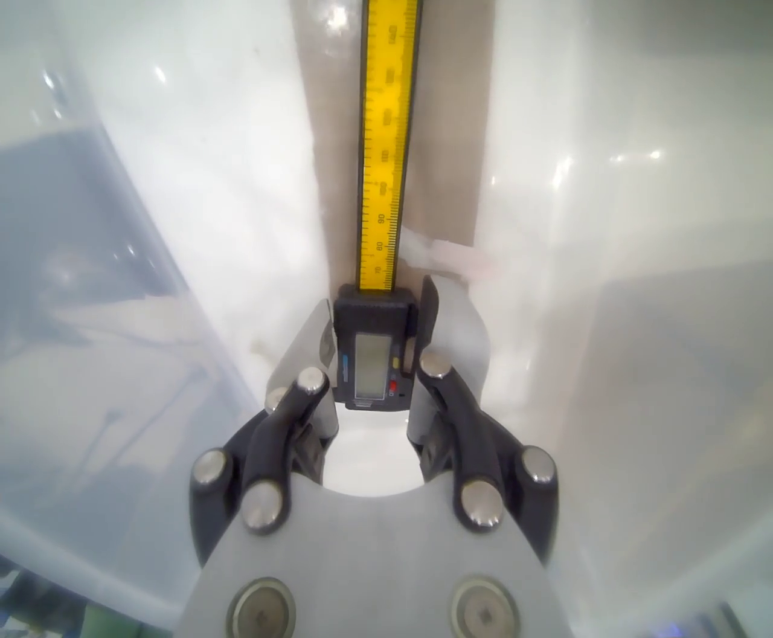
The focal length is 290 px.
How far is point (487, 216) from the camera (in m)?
0.104
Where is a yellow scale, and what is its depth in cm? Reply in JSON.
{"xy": [390, 23], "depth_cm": 7.1}
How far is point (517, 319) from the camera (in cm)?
12.7
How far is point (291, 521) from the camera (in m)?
0.056
